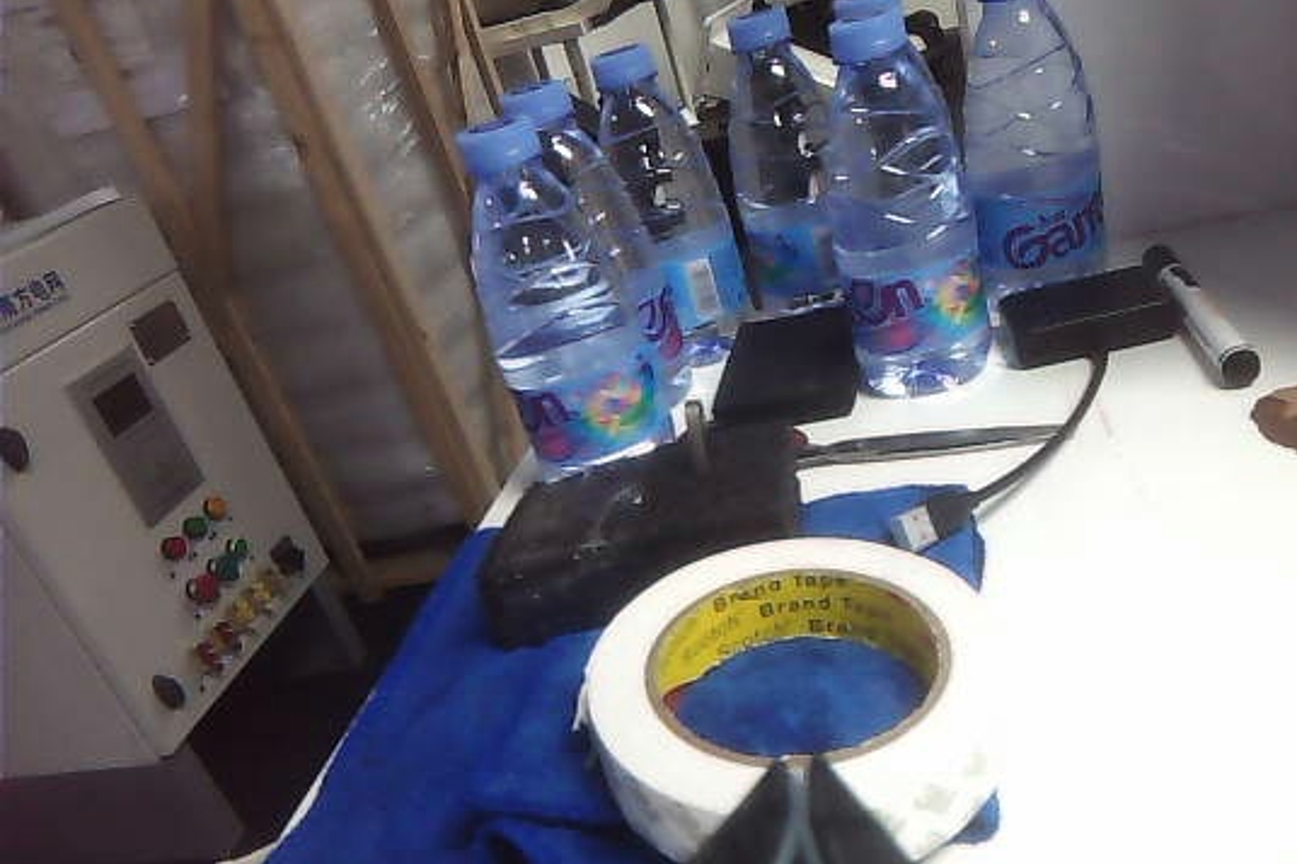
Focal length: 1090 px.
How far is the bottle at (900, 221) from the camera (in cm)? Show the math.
Real span ≈ 16.6 cm
Edges: (863, 17), (931, 391)
Span in the image = sqrt((931 - 863)^2 + (391 - 17)^2) = 380 px
Depth = focal length * real span / span in the image = 1090 * 16.6 / 380 = 47.6 cm
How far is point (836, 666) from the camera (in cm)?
33.4
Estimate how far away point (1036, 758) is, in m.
0.32
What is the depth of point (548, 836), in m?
0.30
